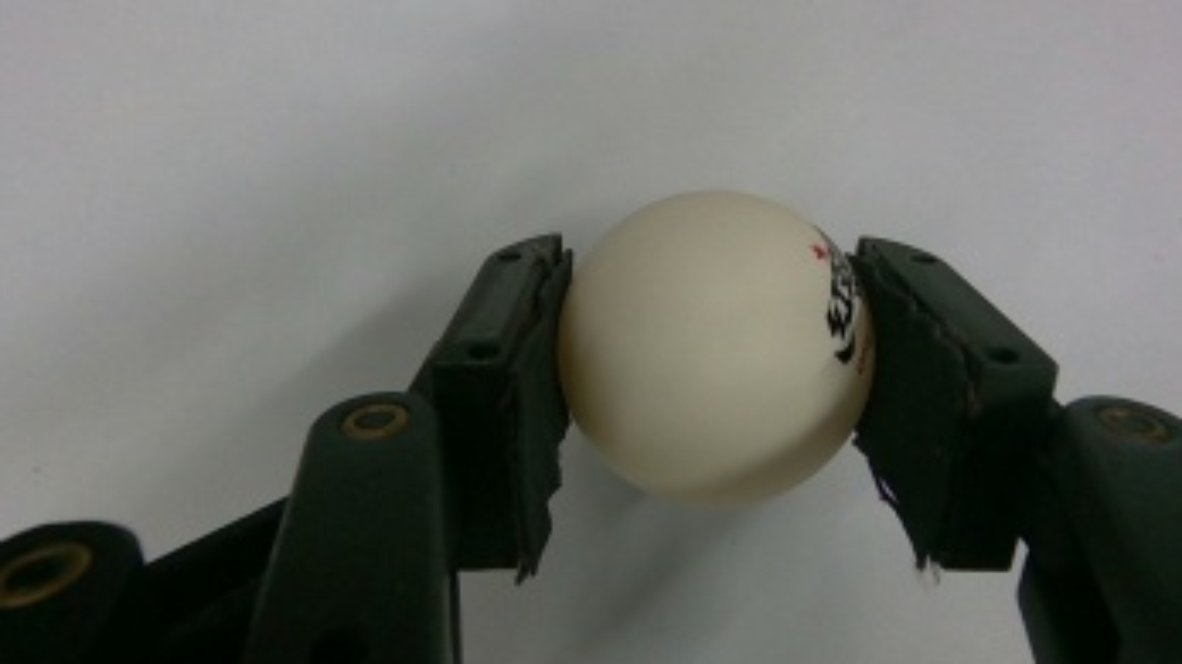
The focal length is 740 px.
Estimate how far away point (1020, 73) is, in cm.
14.9
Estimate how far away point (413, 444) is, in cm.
6.4
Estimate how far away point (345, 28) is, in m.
0.15
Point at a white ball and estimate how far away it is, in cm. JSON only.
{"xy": [717, 335], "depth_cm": 7.2}
